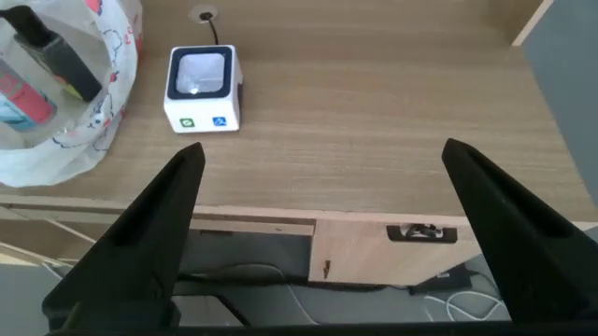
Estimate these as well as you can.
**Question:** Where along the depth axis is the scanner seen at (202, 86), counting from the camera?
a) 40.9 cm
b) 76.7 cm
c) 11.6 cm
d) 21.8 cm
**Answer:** a

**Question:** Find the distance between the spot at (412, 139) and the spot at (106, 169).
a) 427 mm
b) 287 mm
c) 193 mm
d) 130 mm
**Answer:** a

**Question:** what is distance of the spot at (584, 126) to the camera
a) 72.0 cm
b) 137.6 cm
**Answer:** b

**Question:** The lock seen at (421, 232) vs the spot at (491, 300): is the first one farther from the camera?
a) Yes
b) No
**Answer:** b

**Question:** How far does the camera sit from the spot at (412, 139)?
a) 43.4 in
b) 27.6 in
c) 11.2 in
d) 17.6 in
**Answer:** d

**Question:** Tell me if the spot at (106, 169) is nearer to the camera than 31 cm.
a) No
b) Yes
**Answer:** a

